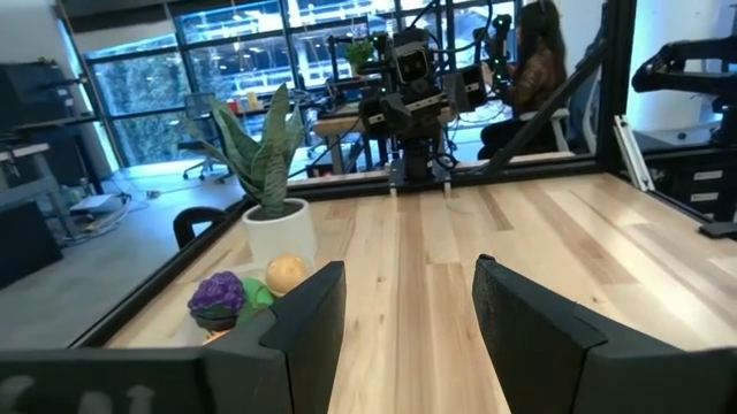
The camera is separated from the surface at [89, 102] by 382 cm.
The distance from the camera to the surface at [190, 71] comes out to 409 cm.
Judging by eye, the surface at [621, 232] is 50 cm from the camera.
Of the pair the surface at [81, 136] and the surface at [709, 290], the one farther out is the surface at [81, 136].
The straight-line distance between the surface at [21, 73] and the surface at [709, 290] is 467 cm.
Comparing the surface at [274, 220] and the surface at [21, 73], the more distant object is the surface at [21, 73].
